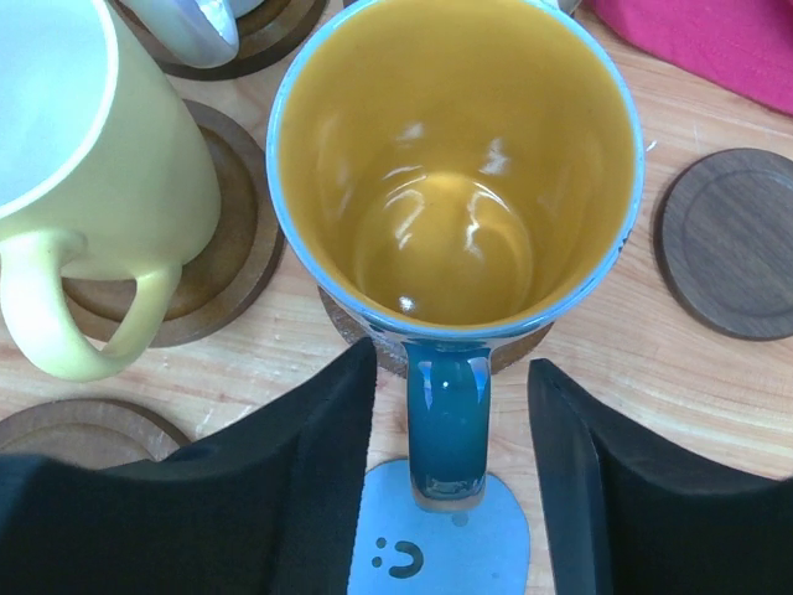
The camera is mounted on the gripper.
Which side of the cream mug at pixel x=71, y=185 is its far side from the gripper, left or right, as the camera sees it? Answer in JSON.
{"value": "left"}
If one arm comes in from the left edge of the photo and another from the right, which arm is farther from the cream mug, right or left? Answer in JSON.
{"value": "right"}
